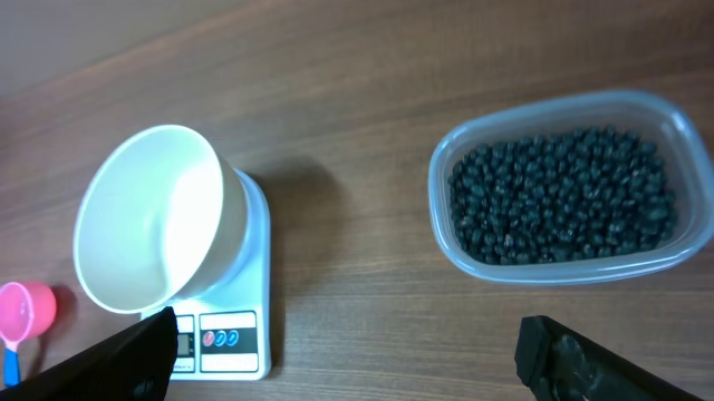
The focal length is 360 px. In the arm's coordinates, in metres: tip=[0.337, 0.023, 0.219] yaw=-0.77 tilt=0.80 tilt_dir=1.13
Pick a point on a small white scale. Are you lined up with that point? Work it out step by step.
Small white scale: at (224, 316)
Where the gripper would land if lowered straight down: (441, 323)
Gap right in the picture ≈ -0.202 m
Gap up in the picture ≈ 0.005 m
Picture right, in the arm's axes = (cos(yaw), sin(yaw)) = (cos(-0.77), sin(-0.77)) = (0.718, -0.696)
Picture up, in the arm's axes = (-sin(yaw), cos(yaw)) = (0.696, 0.718)
Move = gap right * picture right + gap up * picture up = -0.202 * (0.718, -0.696) + 0.005 * (0.696, 0.718) = (-0.142, 0.144) m
New position = tip + move = (0.337, 0.023) + (-0.142, 0.144) = (0.195, 0.167) m
Length of the move = sqrt((-0.142)^2 + 0.144^2) = 0.202 m
Lined up (within 0.02 m)? 0.202 >= 0.02, so no
